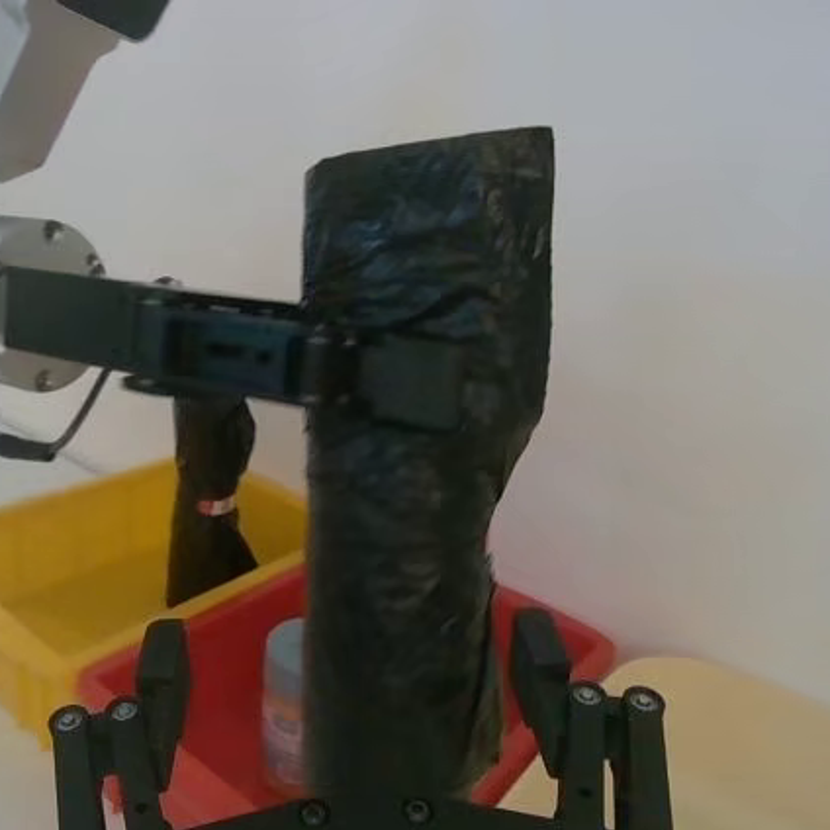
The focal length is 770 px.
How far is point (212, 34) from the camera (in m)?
0.54
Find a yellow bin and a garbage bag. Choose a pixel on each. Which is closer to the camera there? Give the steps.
Yellow bin: pixel (44, 586), depth ≈ 54.5 cm
Garbage bag: pixel (425, 233), depth ≈ 15.4 cm
Compare the depths: 15.4 < 54.5
Closer to the camera: garbage bag
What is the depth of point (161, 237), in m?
0.62
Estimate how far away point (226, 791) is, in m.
0.31
